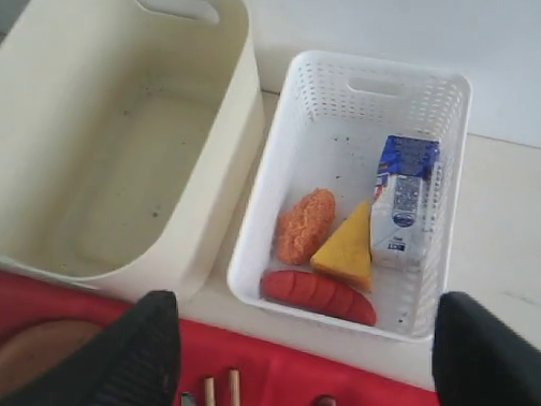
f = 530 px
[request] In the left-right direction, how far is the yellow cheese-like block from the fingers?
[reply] right 0.03 m
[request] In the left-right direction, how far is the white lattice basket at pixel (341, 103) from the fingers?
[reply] right 0.04 m
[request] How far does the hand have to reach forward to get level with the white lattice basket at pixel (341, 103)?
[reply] approx. 0.38 m
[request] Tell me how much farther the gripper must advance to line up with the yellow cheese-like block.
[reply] approx. 0.27 m
